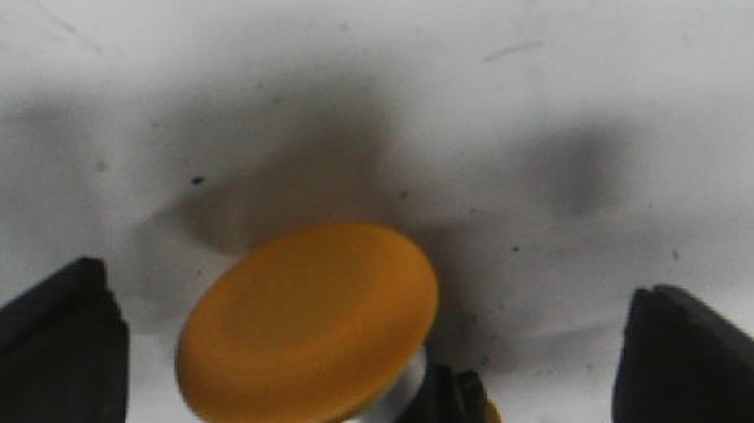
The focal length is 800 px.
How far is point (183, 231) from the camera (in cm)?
12.7
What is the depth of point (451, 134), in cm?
12.9
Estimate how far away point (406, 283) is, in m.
0.112
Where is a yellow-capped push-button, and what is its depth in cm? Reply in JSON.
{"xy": [313, 324], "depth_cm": 10.7}
